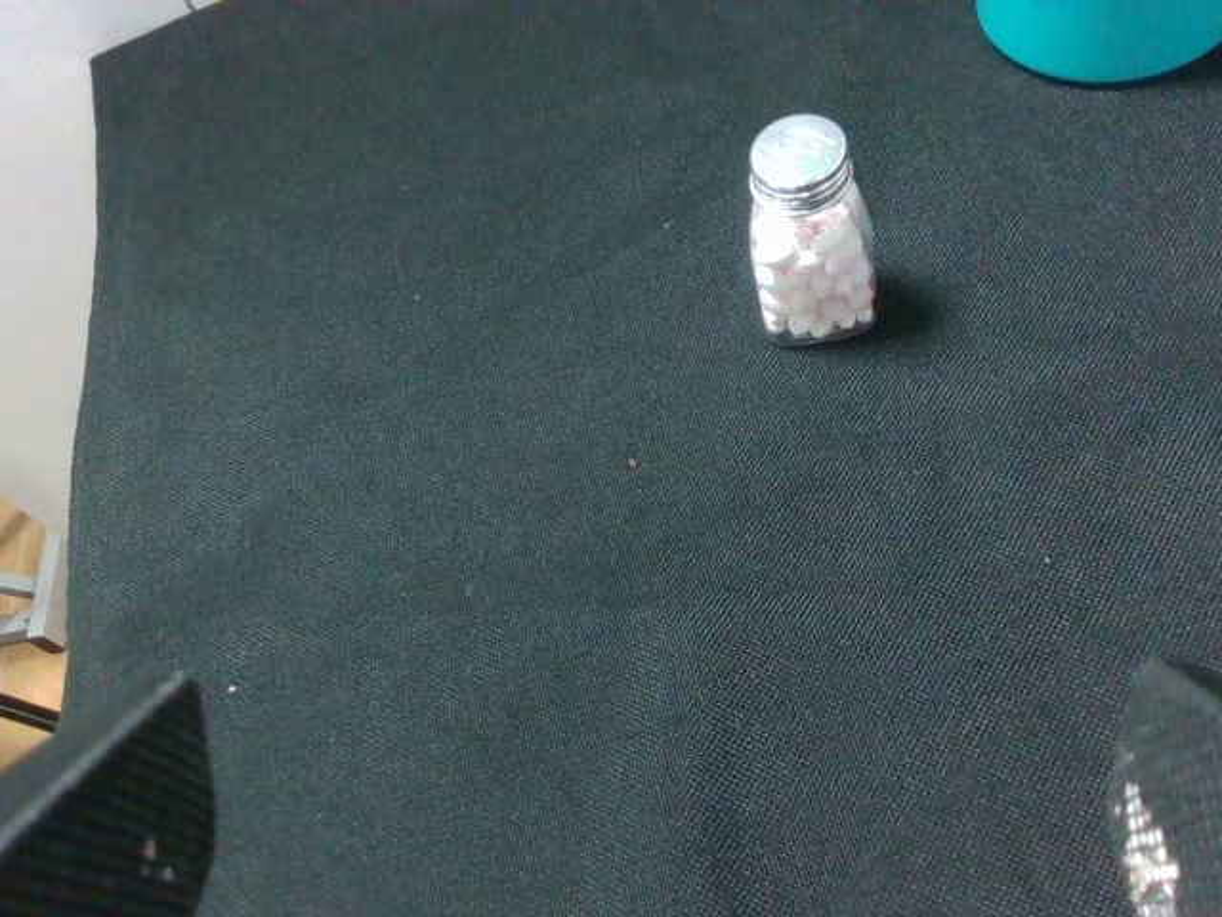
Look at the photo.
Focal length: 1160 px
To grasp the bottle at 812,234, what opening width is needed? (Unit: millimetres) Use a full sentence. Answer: The bottle at 812,234 measures 42 mm across.
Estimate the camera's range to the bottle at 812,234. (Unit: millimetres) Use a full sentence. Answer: The bottle at 812,234 sits 392 mm from the camera.
